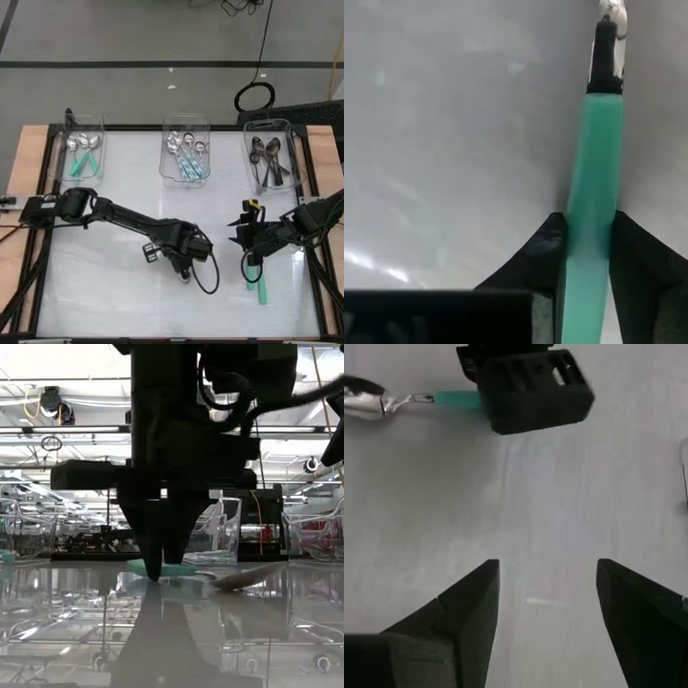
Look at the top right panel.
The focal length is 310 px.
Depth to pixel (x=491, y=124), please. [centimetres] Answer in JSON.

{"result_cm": 8.0}

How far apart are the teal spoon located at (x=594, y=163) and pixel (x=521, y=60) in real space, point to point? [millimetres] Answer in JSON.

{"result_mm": 30}

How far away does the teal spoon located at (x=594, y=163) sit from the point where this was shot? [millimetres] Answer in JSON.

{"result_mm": 75}

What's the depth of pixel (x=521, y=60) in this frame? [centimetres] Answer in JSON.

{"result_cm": 7.0}

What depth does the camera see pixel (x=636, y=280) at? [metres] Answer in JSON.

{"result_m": 0.071}

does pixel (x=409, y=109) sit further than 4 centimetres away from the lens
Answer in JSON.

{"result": true}

